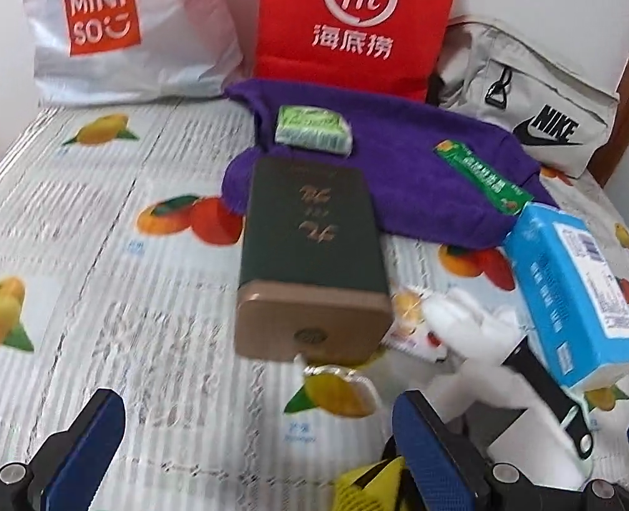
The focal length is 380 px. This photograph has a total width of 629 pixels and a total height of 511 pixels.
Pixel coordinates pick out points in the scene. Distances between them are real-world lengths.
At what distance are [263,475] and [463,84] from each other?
0.52 m

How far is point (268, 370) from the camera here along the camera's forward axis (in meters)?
0.21

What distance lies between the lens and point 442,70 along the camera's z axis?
0.47 metres

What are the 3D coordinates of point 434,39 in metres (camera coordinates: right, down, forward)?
(0.158, -0.270, 0.410)

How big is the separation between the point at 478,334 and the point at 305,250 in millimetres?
130

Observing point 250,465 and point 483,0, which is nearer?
point 250,465

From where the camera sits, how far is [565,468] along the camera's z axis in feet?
0.45

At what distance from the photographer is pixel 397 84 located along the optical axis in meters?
0.46

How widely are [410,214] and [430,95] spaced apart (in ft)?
1.09

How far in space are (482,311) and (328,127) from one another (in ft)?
0.71

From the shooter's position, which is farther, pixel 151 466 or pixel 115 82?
pixel 115 82

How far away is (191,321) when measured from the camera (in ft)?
0.74

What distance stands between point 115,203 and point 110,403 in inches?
9.16

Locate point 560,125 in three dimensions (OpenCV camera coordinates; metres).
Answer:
(0.374, -0.199, 0.466)

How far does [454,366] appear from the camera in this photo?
237 millimetres

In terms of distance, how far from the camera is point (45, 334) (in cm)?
19.2

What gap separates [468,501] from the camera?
0.209ft

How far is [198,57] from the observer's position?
37.1 centimetres

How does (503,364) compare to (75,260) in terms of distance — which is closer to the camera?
(503,364)

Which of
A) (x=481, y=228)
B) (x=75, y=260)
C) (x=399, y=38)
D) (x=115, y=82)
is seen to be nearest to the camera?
(x=75, y=260)

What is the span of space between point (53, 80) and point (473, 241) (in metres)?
0.49

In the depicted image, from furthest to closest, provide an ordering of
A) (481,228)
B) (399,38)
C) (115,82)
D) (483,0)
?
(483,0) > (399,38) > (115,82) > (481,228)

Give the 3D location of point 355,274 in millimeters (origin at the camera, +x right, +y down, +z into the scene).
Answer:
(21, 9, 195)
